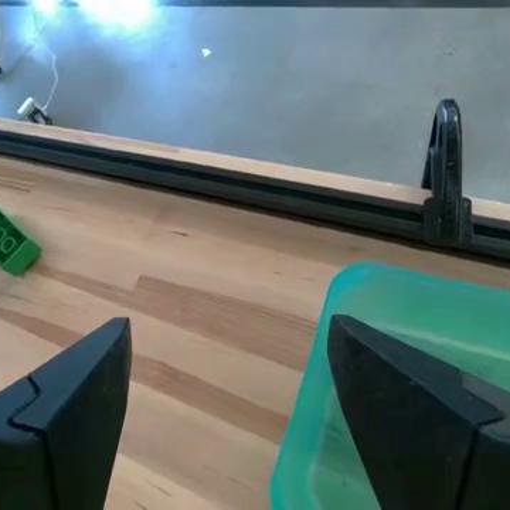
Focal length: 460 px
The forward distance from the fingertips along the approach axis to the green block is 26 cm.
